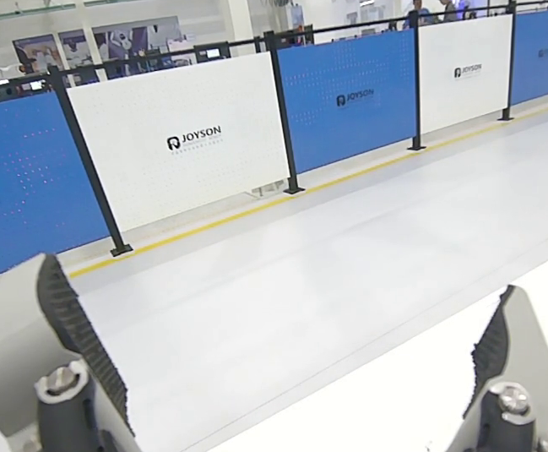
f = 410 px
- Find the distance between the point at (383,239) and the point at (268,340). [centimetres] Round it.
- about 100 cm
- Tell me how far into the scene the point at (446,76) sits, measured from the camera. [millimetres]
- about 3741 mm
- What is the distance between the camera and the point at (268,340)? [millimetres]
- about 1656 mm
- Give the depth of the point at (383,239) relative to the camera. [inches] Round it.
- about 91 in
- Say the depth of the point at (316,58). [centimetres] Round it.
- about 315 cm
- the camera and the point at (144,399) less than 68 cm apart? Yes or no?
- no
